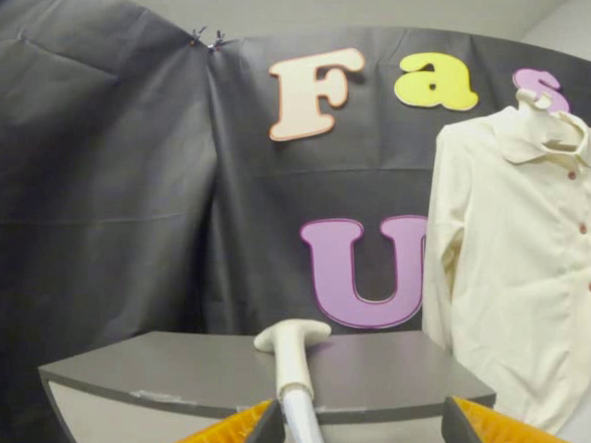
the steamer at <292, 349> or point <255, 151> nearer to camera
the steamer at <292, 349>
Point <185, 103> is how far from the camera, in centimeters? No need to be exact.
81 centimeters
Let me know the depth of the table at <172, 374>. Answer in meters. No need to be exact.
0.32 meters
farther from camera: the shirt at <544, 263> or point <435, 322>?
point <435, 322>
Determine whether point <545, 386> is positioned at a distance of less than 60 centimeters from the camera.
yes
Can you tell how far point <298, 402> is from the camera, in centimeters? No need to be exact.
22 centimeters
